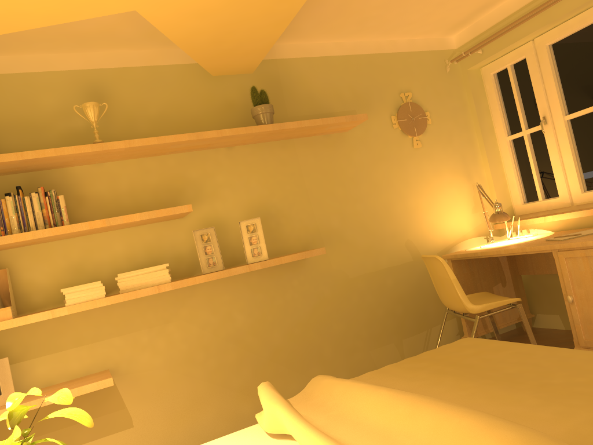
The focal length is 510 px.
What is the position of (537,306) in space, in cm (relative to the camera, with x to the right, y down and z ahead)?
(184, 64, 393)

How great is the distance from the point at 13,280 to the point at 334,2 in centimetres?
241

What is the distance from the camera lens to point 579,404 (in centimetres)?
144

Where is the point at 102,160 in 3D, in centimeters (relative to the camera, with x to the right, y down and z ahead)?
(-111, -35, 292)

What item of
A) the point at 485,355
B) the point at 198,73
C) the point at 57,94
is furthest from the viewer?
the point at 198,73

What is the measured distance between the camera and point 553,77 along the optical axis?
3.60 m

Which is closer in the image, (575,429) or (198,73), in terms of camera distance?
(575,429)

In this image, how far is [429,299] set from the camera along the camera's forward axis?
3.78 meters

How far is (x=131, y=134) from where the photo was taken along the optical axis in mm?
3076

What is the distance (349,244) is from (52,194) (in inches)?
74.5

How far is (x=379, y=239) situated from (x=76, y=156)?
205 cm

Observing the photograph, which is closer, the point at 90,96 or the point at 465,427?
the point at 465,427

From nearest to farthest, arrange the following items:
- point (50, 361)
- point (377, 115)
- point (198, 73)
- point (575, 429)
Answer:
point (575, 429) < point (50, 361) < point (198, 73) < point (377, 115)

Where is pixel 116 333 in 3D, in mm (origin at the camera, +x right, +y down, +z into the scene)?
(-1021, 628, 2908)

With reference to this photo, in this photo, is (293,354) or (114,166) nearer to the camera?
(114,166)

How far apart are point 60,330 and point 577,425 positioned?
250cm

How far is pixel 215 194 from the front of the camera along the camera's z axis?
3237 millimetres

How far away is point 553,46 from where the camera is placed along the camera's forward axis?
3584 mm

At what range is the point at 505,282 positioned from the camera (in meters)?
3.87

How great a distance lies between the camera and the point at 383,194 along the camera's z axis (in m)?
3.74

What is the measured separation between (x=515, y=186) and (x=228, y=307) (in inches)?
97.1

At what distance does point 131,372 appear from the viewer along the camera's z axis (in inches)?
115

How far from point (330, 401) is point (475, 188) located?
2694mm
